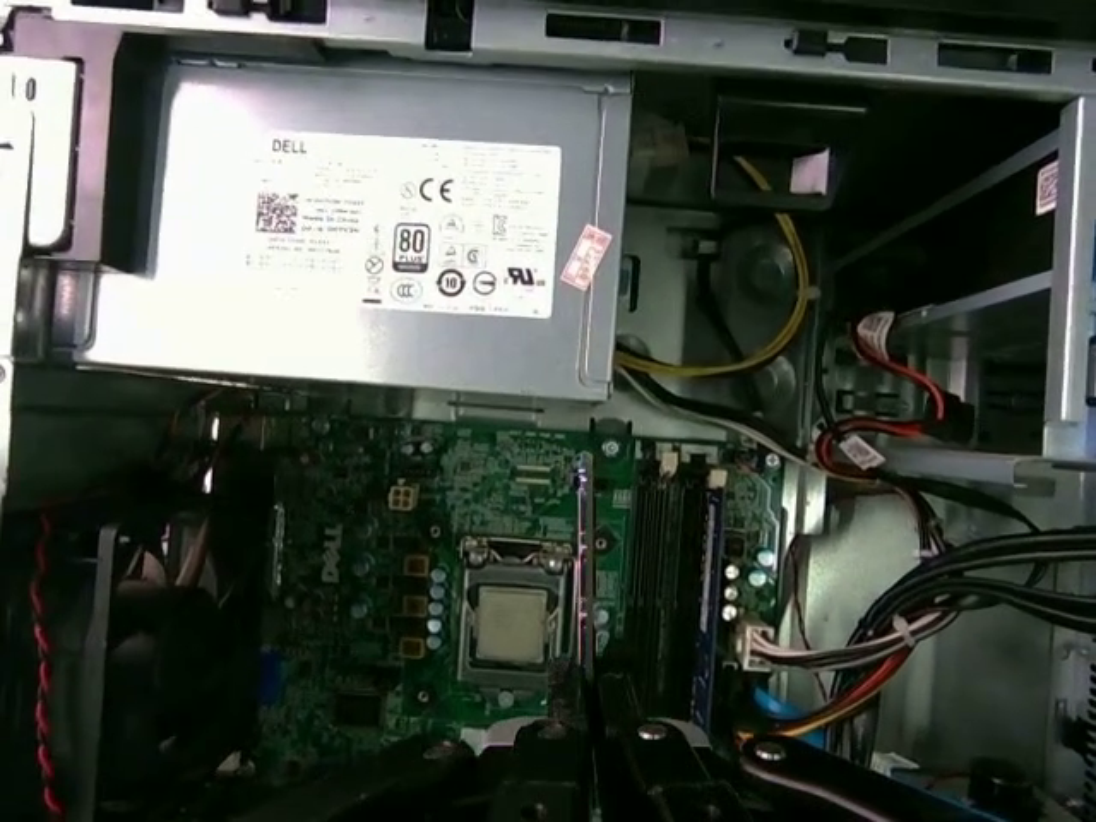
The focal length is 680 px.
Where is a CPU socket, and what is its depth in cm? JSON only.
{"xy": [516, 595], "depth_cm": 29.9}
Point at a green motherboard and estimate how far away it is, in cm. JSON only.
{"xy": [416, 617], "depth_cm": 30.5}
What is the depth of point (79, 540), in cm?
16.8
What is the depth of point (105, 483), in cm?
19.6
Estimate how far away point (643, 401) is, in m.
0.316
